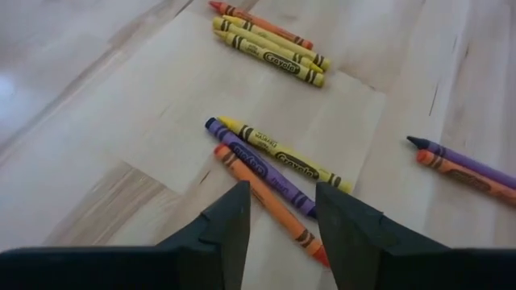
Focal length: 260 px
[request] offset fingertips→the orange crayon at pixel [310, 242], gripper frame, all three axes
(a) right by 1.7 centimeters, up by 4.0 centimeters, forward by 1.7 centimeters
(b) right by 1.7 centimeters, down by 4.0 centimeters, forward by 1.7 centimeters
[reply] b
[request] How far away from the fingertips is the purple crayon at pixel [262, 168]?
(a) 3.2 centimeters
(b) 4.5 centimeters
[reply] b
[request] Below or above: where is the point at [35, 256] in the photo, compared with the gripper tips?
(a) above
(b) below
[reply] b
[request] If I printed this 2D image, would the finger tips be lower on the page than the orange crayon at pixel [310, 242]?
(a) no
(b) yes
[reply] a
